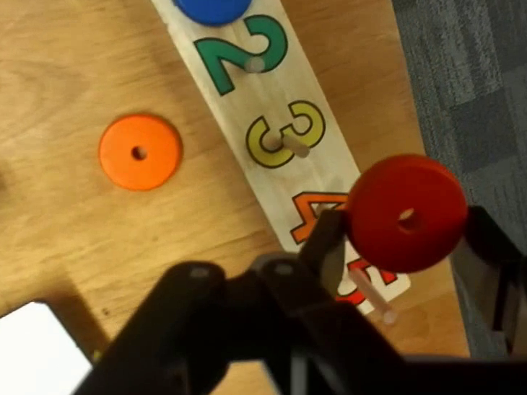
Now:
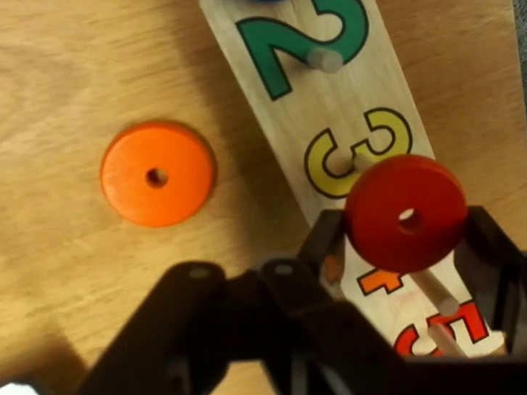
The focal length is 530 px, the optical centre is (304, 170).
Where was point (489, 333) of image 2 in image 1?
[399, 276]
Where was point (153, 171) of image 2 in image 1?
[136, 149]
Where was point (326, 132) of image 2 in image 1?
[261, 119]
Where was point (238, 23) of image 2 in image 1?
[195, 42]
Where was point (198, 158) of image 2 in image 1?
[169, 140]
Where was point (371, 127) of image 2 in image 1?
[294, 114]
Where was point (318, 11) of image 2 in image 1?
[251, 33]
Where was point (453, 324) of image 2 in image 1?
[368, 269]
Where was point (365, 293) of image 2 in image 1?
[298, 242]
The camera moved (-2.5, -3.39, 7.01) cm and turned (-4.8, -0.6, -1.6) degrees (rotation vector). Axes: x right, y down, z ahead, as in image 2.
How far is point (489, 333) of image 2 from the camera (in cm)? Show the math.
Match in image 1: (399, 276)
Lens distortion: small
Without the rotation = (399, 276) rotated by (4.8, 0.6, 1.6) degrees = (401, 233)
Parallax in y = 233 - 333 = -100 px
Pixels from centre = 233 - 170 = 63 px
Depth = (focal length * move down - pixels from centre * move ahead) / parallax = (530 * (-3.39) - 63 * 7.01) / (-100) = (-1796.7 - 441.63) / (-100) = -2238.33 / (-100) = 22.4 cm
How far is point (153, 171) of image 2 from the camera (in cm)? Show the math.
Match in image 1: (136, 149)
Lens distortion: small
Without the rotation = (136, 149) rotated by (4.8, 0.6, 1.6) degrees = (142, 100)
Parallax in y = 100 - 171 = -71 px
Pixels from centre = 100 - 170 = -70 px
Depth = (focal length * move down - pixels from centre * move ahead) / parallax = (530 * (-3.39) - (-70) * 7.01) / (-71) = (-1796.7 - (-490.7)) / (-71) = -1306 / (-71) = 18.4 cm
